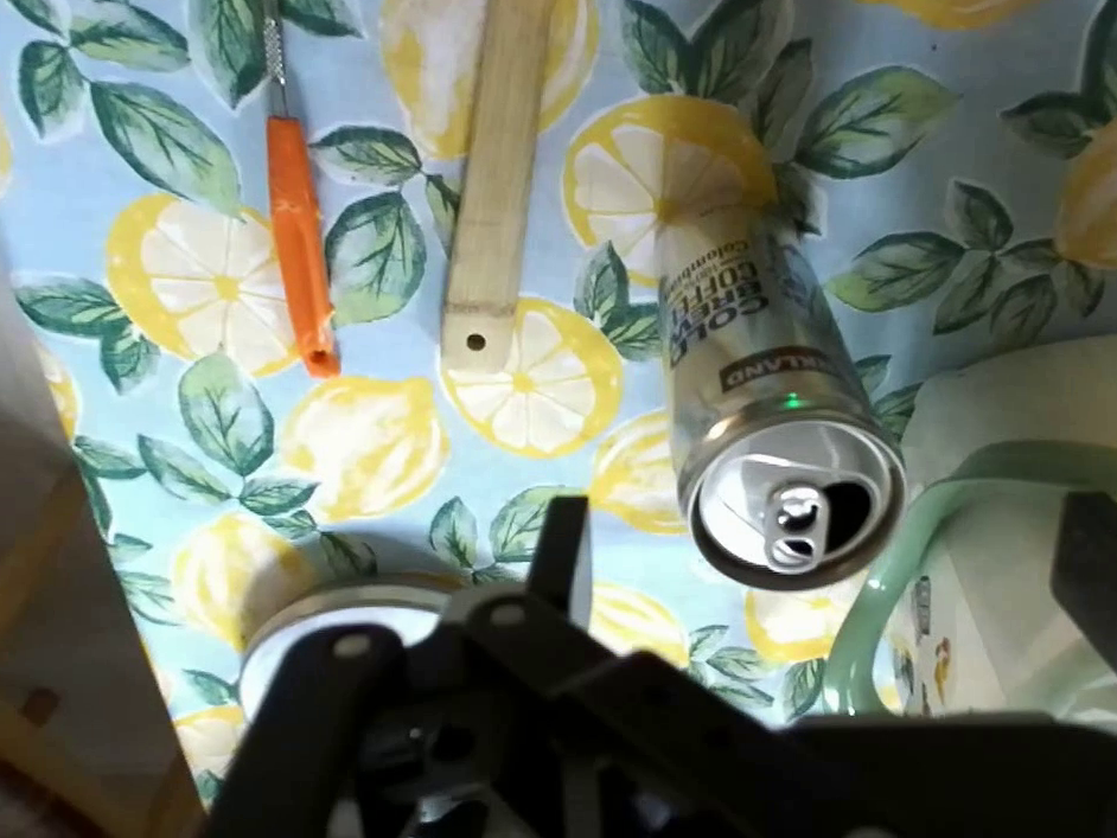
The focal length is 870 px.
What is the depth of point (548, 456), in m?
0.385
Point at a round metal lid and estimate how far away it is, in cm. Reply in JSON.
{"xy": [400, 605], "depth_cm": 40.4}
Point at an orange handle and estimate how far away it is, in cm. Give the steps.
Location: (294, 202)
Edge pixels: (281, 117), (316, 377)
Size in pixels = √((316 − 281)² + (377 − 117)²) = 262 px
True size ≈ 10.0 cm
Distance = focal length × true size / size in pixels = 870 × 10.0 / 262 = 33.2 cm
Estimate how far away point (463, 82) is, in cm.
29.5
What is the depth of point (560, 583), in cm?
12.5
